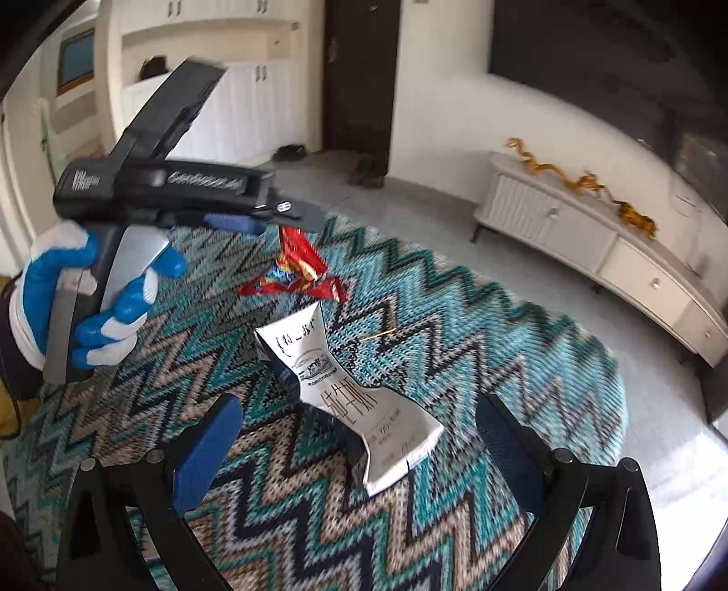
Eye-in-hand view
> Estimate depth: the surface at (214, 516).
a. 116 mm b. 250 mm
a.
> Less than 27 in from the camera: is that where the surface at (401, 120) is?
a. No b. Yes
a.
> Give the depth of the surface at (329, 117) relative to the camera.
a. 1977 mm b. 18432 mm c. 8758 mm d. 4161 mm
a.
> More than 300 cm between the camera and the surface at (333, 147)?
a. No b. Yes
a.
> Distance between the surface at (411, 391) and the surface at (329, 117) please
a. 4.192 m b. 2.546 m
b.
